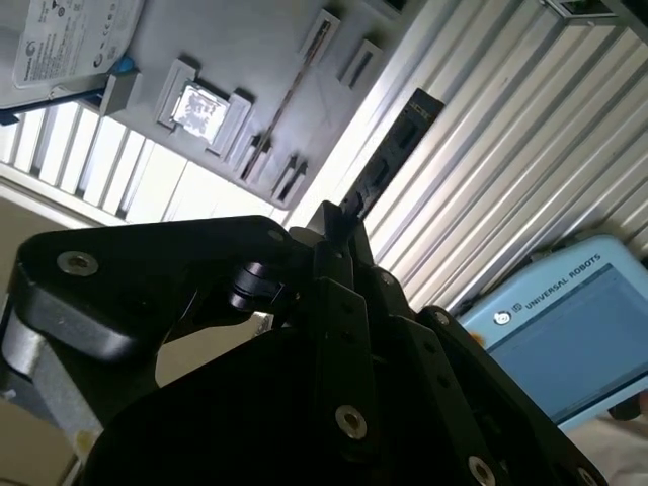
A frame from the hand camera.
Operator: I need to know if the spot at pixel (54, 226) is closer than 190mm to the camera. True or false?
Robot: false
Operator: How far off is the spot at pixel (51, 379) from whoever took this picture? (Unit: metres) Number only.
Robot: 0.067
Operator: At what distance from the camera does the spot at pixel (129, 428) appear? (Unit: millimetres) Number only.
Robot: 56
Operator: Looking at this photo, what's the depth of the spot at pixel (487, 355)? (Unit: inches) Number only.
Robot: 4.1
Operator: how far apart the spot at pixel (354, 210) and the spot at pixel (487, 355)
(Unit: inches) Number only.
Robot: 2.6
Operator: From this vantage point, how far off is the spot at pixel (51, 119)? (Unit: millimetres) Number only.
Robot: 334
